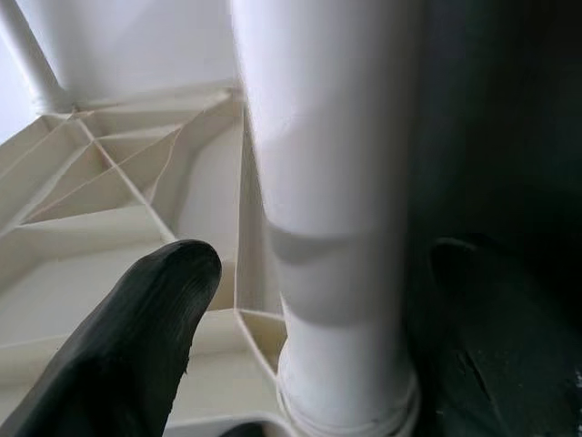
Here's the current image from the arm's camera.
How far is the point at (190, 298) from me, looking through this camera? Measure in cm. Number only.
7.9
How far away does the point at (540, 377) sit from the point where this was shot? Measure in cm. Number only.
6.3
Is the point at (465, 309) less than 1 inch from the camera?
no
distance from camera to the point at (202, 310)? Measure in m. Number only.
0.089
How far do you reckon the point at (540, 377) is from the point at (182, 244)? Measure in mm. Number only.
77
